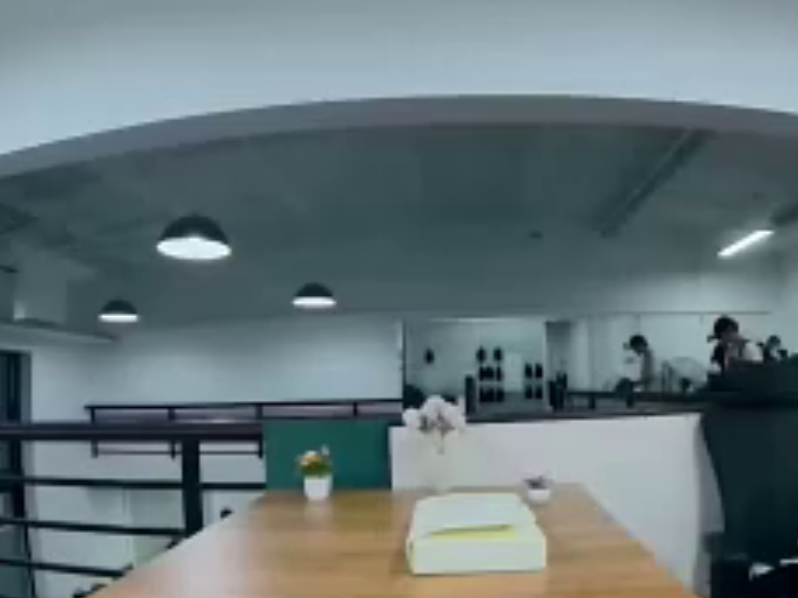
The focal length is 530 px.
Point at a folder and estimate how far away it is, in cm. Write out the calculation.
Location: (474, 533)
Opposite edges: (407, 533), (544, 533)
Apparent size = 544 - 407 = 137 px
True size ≈ 24.8 cm
Depth = focal length × true size / apparent size = 530 × 24.8 / 137 = 95.9 cm
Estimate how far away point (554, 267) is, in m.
6.241
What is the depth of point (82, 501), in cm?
573.7
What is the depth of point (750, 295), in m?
6.257
